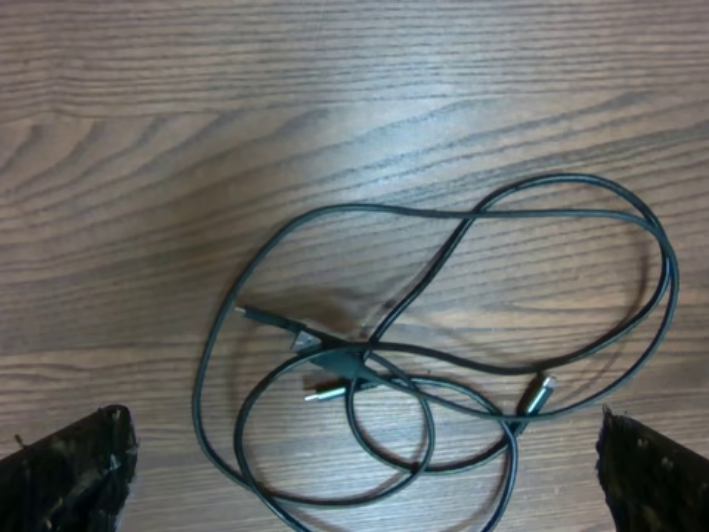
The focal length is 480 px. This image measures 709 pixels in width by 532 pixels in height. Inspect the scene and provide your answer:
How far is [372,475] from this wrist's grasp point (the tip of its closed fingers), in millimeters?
231

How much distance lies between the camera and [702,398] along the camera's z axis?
31.0 cm

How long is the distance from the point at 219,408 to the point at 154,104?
0.175 metres

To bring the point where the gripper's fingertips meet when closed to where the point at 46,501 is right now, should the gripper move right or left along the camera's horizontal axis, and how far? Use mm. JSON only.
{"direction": "left", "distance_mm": 48}

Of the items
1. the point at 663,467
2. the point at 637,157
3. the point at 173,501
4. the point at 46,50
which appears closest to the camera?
the point at 663,467

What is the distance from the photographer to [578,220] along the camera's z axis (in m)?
0.282

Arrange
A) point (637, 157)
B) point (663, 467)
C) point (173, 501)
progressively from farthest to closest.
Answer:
1. point (173, 501)
2. point (637, 157)
3. point (663, 467)

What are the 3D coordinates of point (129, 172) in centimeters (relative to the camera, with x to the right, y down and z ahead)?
(-12.1, -5.0, 26.2)

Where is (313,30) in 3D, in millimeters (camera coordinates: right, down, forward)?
(-21, -125, 255)

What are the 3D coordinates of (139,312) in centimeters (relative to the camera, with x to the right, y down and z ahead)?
(-12.1, 2.6, 27.6)

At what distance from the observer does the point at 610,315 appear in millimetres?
295

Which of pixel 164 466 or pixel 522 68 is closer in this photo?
pixel 522 68

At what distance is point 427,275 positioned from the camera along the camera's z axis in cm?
28.1

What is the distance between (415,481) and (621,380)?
148 mm

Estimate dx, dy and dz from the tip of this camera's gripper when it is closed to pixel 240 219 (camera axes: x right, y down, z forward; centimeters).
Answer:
(-6.7, -6.0, 17.5)

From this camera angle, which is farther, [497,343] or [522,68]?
[497,343]

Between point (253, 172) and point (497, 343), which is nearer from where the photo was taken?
point (253, 172)

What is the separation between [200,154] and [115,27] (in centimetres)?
7.4

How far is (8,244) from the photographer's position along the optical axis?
265mm

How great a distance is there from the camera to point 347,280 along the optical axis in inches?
11.03

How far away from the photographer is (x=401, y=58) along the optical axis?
26.0 centimetres

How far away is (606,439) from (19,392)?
30.7 cm

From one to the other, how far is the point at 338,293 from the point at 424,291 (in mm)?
51

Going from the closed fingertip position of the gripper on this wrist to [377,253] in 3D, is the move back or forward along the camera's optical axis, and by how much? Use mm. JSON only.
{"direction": "forward", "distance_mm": 183}

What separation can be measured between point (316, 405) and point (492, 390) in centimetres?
11.0

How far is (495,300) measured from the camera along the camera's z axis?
288mm

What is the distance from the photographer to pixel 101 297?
0.896ft
